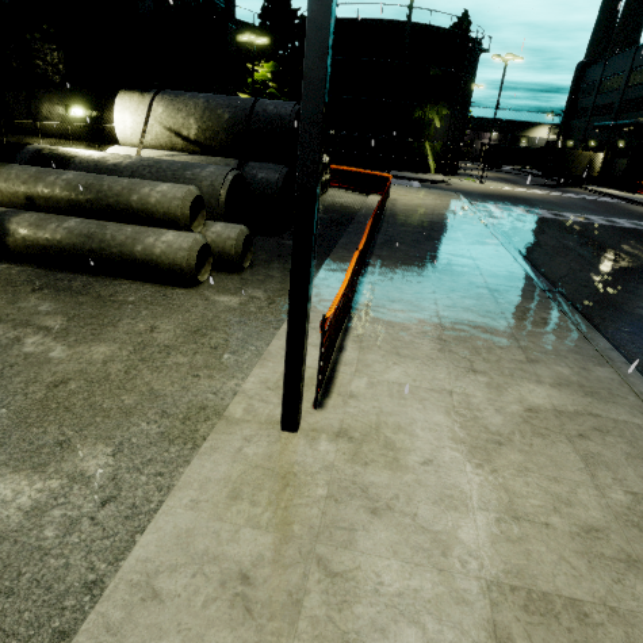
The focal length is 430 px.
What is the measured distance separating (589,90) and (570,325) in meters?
67.6

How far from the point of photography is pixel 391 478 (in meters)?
4.01

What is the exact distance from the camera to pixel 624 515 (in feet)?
12.6

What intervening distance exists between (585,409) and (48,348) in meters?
6.94

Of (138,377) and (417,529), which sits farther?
(138,377)

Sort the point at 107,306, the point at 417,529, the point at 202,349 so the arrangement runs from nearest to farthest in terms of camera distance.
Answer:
the point at 417,529
the point at 202,349
the point at 107,306

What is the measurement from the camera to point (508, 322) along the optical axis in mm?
7713

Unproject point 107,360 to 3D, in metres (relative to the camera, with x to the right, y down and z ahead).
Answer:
(-2.76, 0.49, 5.70)

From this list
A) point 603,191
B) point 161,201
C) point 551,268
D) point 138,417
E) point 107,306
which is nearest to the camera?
point 138,417

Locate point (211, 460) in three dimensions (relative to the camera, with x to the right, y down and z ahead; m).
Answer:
(-0.99, 1.26, 4.03)

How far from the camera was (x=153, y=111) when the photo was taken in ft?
42.2

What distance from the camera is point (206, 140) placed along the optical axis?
1287cm

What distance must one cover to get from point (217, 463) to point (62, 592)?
53.5 inches

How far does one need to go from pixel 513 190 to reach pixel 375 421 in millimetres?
37041

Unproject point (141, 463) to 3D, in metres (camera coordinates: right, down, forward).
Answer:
(-1.67, 1.31, 4.13)

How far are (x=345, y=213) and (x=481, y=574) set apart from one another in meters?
15.5

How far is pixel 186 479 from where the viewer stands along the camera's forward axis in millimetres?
3806

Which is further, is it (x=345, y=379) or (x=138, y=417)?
(x=345, y=379)

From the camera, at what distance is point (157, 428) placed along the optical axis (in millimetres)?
4595

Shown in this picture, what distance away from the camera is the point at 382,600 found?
2.99 m

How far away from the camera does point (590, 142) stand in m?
54.7

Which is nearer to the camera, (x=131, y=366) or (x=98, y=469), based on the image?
(x=98, y=469)

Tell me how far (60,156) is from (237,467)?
408 inches
